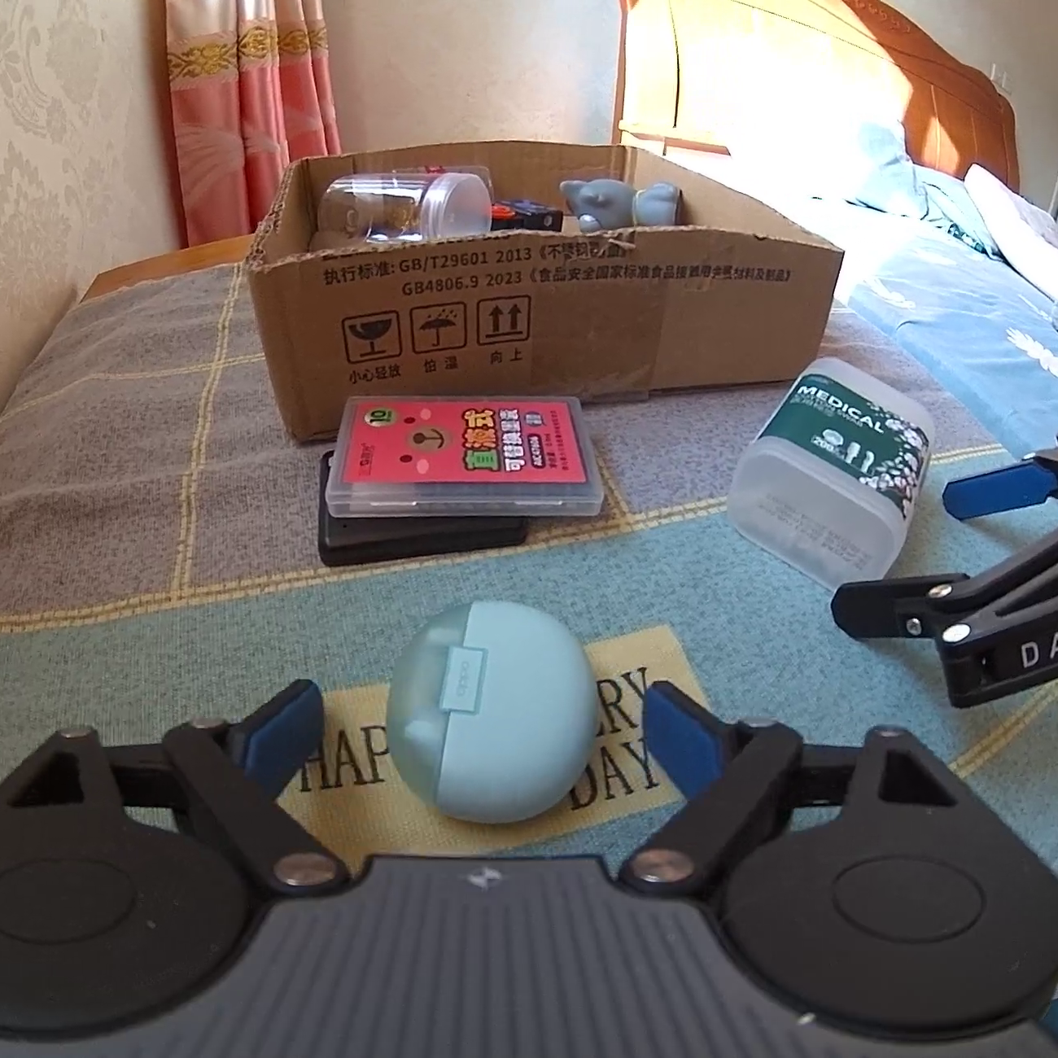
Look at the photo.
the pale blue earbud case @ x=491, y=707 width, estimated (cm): 5.0
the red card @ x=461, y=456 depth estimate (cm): 19.7
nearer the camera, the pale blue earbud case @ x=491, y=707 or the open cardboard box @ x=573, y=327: pale blue earbud case
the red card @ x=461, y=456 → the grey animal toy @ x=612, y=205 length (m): 0.240
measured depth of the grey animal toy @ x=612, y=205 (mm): 327
